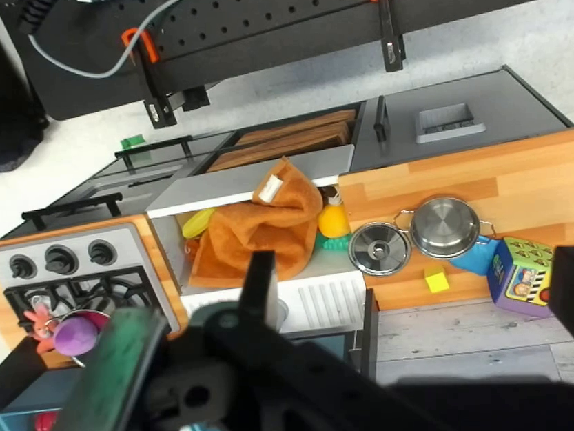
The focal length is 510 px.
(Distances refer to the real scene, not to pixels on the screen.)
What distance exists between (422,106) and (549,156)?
372mm

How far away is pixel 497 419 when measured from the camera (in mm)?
80

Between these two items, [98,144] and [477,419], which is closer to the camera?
[477,419]

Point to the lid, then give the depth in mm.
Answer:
(379, 249), 776 mm

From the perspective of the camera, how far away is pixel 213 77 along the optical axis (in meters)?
0.580

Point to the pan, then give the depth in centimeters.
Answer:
(446, 226), 73.3 centimeters

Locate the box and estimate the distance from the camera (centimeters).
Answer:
(519, 276), 66.2 centimeters

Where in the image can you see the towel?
(258, 234)

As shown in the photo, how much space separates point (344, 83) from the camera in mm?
1278

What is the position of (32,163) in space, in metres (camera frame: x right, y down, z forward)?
(-0.732, -0.150, 1.543)

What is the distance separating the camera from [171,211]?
848 mm

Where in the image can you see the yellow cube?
[437, 280]

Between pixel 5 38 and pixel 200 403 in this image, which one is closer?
pixel 200 403

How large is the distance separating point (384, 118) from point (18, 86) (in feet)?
3.097

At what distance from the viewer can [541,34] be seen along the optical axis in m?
1.120

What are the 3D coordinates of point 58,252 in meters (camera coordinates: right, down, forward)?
(-0.377, 0.062, 0.882)

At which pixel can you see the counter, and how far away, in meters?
[557,167], 0.673 meters

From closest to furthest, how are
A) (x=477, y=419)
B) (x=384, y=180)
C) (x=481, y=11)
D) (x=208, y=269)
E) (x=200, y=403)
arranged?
(x=477, y=419) → (x=200, y=403) → (x=481, y=11) → (x=384, y=180) → (x=208, y=269)

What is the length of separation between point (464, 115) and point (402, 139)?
0.422ft

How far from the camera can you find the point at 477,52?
1.176m

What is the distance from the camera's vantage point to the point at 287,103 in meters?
1.301

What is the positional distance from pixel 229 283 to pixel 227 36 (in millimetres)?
458

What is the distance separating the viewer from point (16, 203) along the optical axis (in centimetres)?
161.4
